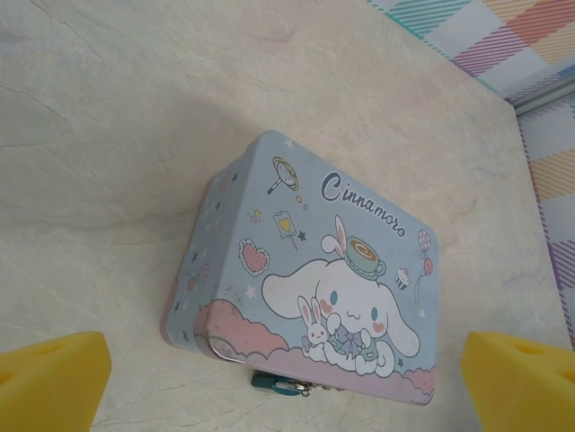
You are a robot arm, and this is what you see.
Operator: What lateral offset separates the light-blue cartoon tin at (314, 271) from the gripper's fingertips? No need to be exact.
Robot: right: 18 mm
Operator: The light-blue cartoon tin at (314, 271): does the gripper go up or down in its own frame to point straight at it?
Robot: down
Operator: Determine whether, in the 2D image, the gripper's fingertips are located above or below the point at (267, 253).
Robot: below
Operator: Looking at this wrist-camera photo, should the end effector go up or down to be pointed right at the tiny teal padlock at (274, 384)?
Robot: down
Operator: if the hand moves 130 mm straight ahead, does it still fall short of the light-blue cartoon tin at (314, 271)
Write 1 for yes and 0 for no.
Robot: 0
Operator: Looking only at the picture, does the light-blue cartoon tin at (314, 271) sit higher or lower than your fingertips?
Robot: higher
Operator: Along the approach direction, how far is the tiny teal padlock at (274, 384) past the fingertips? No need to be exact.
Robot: 85 mm
